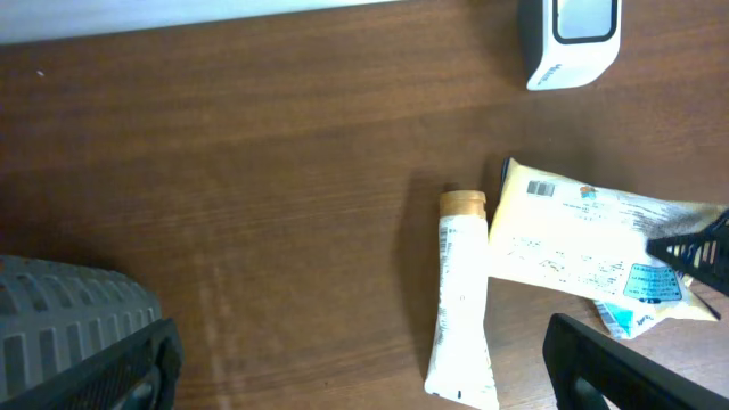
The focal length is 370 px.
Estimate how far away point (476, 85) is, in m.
0.451
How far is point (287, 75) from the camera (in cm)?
43.6
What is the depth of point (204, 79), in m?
0.428
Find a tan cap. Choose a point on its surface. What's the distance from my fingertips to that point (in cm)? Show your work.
Where the fingertips would meet: pixel (362, 337), depth ≈ 9.5 cm
Tan cap: pixel (461, 203), depth ≈ 37.3 cm
Forward = object depth - fingertip depth = 37.3 - 9.5 = 27.8 cm
Right of the fingertips ≈ 9.7 cm
Down from the fingertips ≈ -3.7 cm
Total distance = sqrt(forward^2 + right^2 + down^2) = sqrt(27.8^2 + 9.7^2 + (-3.7)^2) = 29.7 cm
